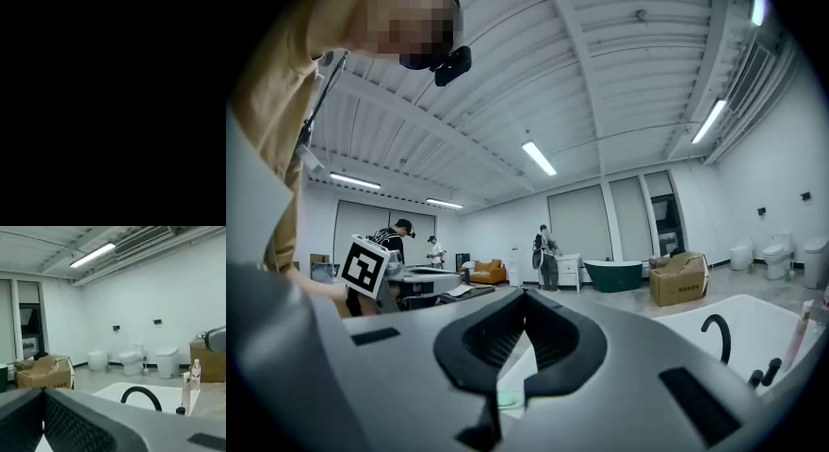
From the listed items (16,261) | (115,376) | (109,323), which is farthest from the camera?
(109,323)

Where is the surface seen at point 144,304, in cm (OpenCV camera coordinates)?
(78.5, -79.4, 413.4)

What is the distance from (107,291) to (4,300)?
9.173 ft

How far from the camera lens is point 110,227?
2439 mm

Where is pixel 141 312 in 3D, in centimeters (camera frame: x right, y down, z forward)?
(70.8, -62.7, 420.8)

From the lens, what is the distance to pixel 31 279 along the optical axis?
12.101 ft

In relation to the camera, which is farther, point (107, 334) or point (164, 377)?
point (107, 334)

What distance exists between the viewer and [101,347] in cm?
503.5

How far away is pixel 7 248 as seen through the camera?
233.8 cm

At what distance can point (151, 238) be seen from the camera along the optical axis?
302.5 centimetres

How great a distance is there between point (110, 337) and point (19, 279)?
2.93m

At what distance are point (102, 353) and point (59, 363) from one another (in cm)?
184.5

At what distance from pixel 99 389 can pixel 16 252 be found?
10.578 feet

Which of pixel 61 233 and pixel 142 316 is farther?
pixel 142 316

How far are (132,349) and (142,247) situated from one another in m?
2.27

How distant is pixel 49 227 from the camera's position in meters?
2.21

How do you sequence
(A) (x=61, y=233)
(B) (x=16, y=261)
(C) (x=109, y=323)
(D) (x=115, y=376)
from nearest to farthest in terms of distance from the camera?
(A) (x=61, y=233), (B) (x=16, y=261), (D) (x=115, y=376), (C) (x=109, y=323)

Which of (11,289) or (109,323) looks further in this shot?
(109,323)

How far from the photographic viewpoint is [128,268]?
13.644 feet

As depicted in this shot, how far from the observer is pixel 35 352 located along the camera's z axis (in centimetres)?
395.0

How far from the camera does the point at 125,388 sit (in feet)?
5.31

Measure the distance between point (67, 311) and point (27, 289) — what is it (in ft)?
4.41

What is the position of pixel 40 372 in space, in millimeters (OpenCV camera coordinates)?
(-1129, 582, 2529)
